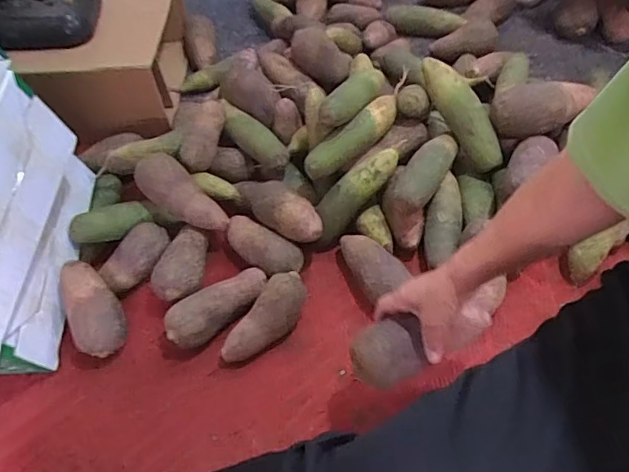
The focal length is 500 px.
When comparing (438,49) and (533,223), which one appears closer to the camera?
(533,223)

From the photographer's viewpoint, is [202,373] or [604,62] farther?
[604,62]

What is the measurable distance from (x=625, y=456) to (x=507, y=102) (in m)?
0.604

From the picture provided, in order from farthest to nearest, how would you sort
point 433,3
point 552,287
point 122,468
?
1. point 433,3
2. point 552,287
3. point 122,468

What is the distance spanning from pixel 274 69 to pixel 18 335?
2.031 ft

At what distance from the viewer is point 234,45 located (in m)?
1.260

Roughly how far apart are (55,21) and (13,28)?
0.079 metres

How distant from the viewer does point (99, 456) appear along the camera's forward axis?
67.5 centimetres

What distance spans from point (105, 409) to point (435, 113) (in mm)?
733

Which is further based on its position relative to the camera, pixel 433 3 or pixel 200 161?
pixel 433 3

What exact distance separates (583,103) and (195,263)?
66.3 centimetres

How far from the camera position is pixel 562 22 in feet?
3.735

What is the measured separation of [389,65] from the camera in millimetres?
1035

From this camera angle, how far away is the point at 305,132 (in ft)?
2.818

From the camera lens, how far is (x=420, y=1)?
4.080ft

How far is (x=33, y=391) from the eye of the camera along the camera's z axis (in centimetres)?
71.8

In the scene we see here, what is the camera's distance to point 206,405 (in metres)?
0.698

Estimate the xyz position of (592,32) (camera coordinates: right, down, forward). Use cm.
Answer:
(62.6, -45.9, 112.0)

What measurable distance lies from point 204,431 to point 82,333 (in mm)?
225

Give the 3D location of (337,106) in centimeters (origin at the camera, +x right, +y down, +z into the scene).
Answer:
(3.6, -20.1, 77.4)

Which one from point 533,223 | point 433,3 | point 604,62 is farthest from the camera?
point 433,3

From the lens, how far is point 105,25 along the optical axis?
103.2cm

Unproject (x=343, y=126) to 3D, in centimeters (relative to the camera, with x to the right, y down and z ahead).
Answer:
(4.6, -17.4, 79.3)
